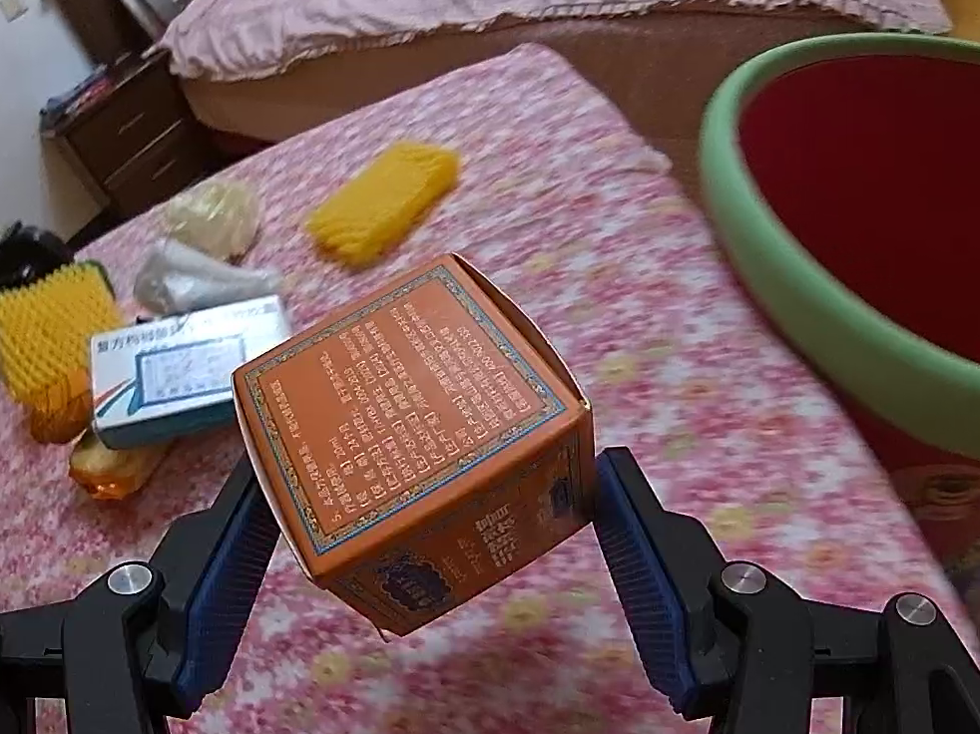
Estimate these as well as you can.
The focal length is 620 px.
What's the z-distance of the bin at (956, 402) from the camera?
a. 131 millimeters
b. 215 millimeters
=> a
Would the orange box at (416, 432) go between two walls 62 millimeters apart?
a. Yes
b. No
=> a
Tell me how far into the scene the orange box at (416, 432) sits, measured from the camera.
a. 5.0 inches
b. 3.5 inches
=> b
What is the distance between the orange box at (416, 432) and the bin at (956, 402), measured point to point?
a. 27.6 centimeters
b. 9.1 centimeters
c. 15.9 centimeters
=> c
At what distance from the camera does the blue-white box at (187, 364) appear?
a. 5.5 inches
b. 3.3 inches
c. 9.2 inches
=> c
